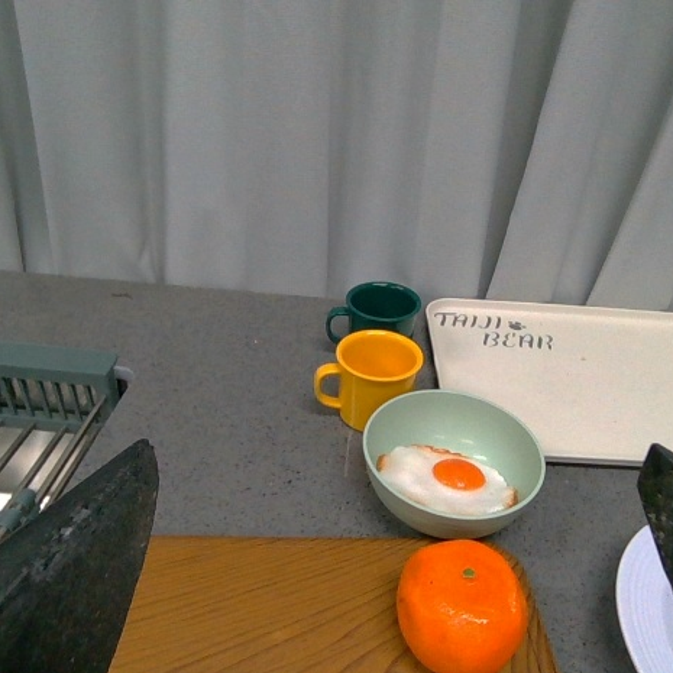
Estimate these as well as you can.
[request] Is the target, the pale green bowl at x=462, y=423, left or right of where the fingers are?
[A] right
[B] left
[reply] [A]
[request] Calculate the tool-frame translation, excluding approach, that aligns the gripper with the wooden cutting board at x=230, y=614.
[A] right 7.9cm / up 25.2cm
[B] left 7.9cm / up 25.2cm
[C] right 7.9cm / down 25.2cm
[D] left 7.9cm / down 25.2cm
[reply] [D]
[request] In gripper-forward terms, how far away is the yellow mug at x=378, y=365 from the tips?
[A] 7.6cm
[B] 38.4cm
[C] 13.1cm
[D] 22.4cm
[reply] [B]
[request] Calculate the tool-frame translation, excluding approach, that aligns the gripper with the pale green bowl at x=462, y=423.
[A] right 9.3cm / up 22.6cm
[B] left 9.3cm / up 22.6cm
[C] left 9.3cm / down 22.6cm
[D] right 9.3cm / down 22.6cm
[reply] [D]
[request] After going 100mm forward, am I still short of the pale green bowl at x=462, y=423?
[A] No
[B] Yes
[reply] [B]
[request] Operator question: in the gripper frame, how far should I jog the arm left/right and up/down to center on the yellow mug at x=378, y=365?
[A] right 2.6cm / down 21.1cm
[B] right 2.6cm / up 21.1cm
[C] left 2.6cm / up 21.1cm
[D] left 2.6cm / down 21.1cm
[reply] [A]
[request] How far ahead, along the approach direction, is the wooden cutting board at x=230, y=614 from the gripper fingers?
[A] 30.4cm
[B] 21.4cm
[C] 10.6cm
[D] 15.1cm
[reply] [D]
